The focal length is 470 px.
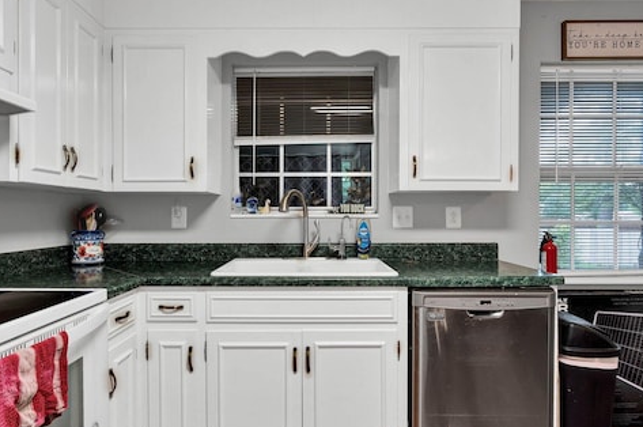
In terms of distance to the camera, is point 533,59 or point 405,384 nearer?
point 405,384

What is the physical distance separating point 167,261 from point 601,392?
218 centimetres

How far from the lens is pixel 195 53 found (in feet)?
7.56

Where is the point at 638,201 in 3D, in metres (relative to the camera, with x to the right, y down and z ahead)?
(1.90, -0.07, 2.89)

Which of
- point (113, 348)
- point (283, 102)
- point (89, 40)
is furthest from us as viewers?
point (283, 102)

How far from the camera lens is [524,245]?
271cm

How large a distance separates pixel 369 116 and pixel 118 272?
156cm

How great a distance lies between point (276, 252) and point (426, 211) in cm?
86

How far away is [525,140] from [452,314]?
4.28 feet

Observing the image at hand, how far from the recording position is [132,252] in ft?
8.44

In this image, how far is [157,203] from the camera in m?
2.60

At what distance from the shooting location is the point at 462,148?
7.63 ft

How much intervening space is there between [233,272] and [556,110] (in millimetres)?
2098

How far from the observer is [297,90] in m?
2.72

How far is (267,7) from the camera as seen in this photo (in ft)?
7.60

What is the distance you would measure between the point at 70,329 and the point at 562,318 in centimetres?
205

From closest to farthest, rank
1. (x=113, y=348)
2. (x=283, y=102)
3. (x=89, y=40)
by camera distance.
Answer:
(x=113, y=348) → (x=89, y=40) → (x=283, y=102)

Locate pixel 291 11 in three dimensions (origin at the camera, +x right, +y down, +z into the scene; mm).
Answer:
(-147, -985, 2317)

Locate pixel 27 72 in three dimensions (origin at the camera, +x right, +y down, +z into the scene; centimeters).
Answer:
(-105, -50, 168)

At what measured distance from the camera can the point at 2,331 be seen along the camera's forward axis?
42.2 inches

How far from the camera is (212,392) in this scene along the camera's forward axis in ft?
6.48

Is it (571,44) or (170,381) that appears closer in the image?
(170,381)

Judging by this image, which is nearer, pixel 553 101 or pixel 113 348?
pixel 113 348
